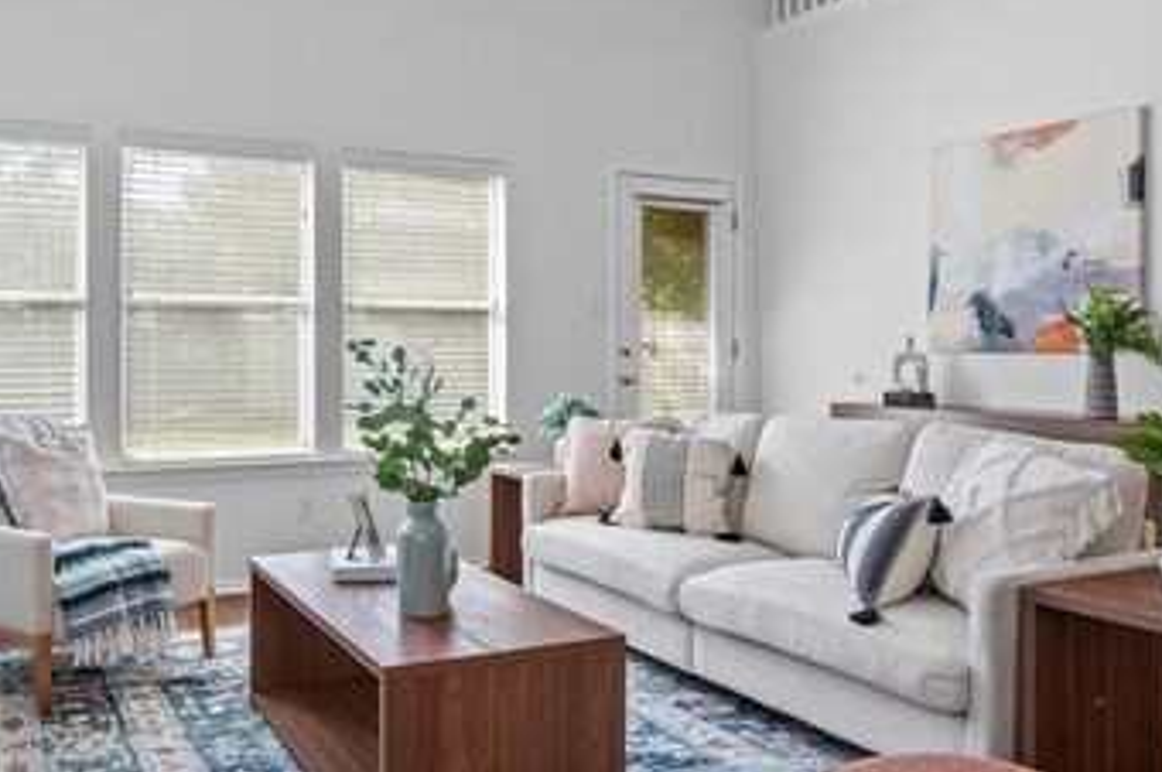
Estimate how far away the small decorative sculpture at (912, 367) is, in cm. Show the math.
Edge pixels: (909, 334), (909, 409)
Actual span ≈ 38.3 cm
Span in pixels = 409 − 334 = 75 px
Focal length ≈ 1060 px
Distance from the camera = focal length × actual span ÷ span in pixels = 1060 × 38.3 ÷ 75 = 541.3 cm
